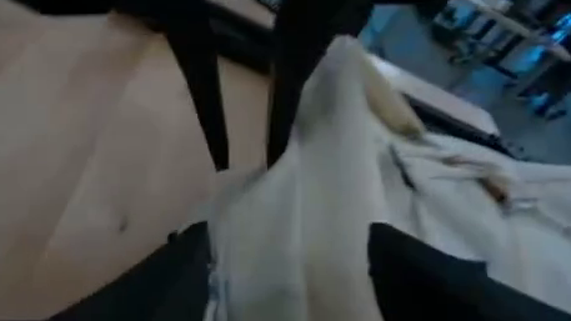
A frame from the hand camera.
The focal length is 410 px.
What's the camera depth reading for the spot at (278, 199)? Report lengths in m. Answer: approx. 0.187 metres
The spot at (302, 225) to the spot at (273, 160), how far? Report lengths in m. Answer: approx. 0.035 metres
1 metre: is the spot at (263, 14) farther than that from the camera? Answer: no
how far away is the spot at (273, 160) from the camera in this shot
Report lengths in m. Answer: approx. 0.179 metres
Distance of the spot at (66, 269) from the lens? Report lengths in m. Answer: approx. 0.223 metres
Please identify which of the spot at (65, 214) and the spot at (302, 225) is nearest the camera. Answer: the spot at (302, 225)
